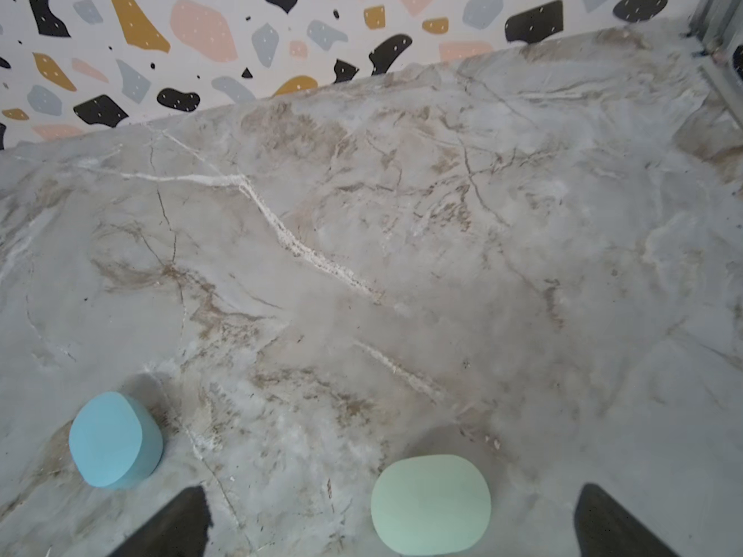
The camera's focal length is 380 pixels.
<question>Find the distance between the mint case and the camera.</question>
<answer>0.184 m</answer>
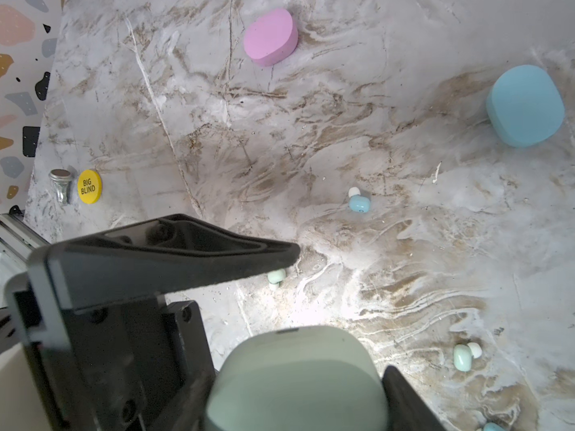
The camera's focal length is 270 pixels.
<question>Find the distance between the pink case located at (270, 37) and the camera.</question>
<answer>0.288 m</answer>
